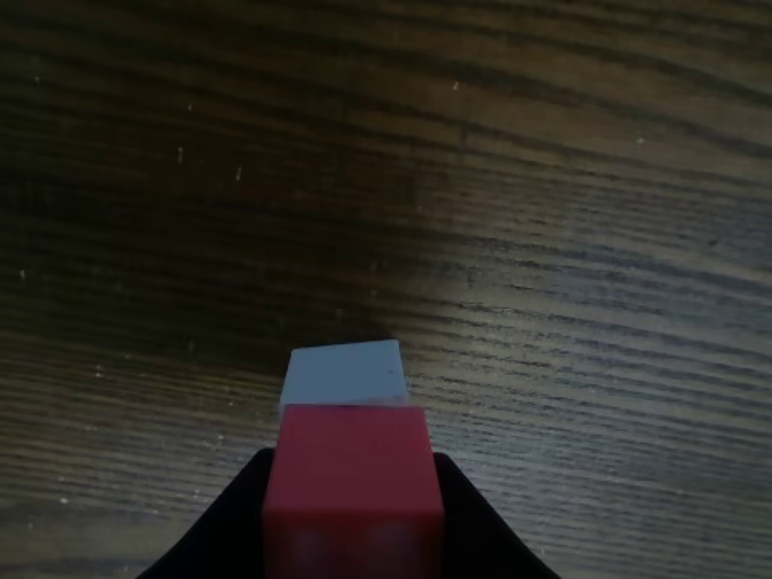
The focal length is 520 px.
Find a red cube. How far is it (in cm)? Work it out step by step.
Location: (351, 500)
Endpoints: (267, 492), (439, 492)
Span in the image = 439 - 267 = 172 px
Actual span ≈ 2.6 cm
Distance = focal length · actual span / span in the image = 520 · 2.6 / 172 = 7.9 cm
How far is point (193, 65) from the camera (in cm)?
10.7
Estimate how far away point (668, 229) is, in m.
0.117
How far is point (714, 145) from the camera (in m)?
0.112
